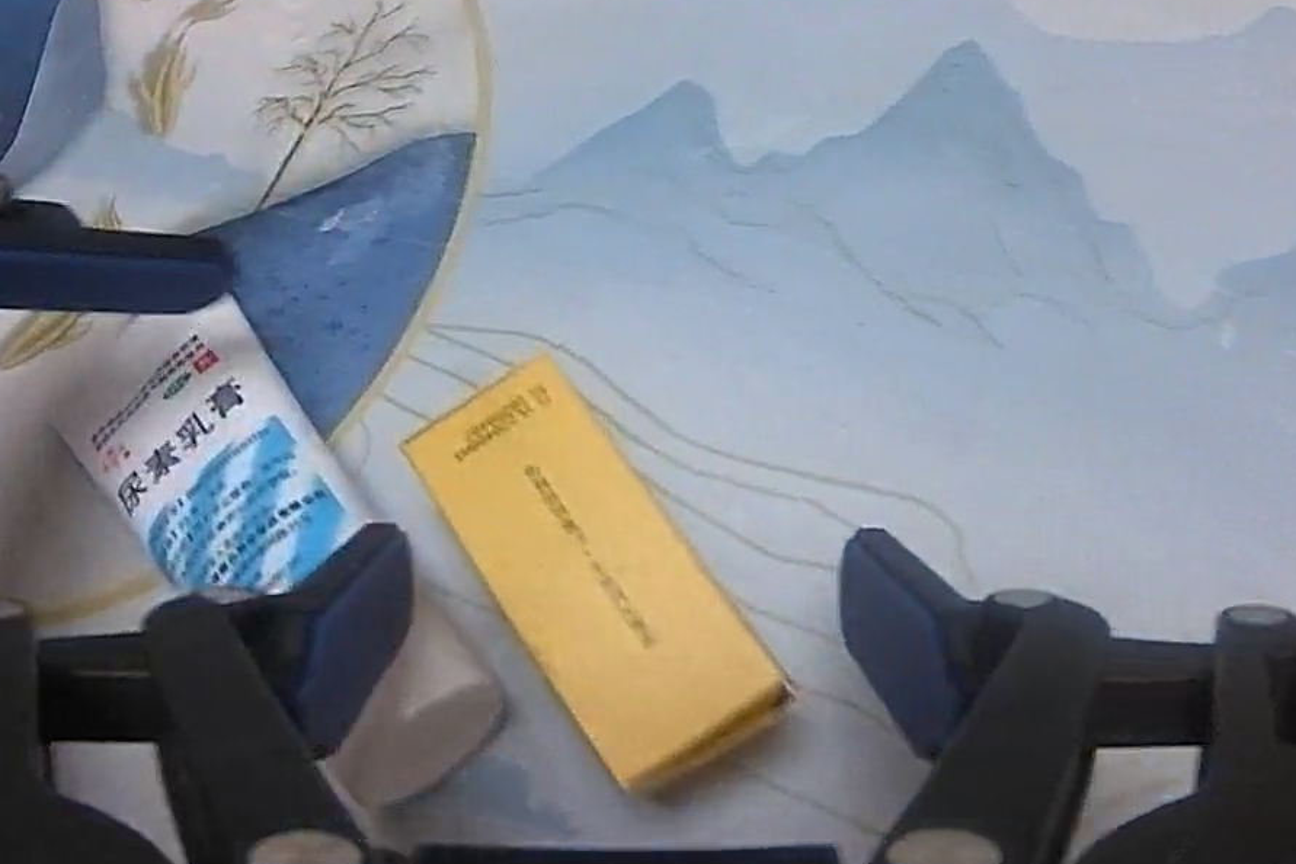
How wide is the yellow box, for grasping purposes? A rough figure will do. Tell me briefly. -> 30mm or so.
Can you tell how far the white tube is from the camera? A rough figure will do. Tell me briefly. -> Close to 188mm.
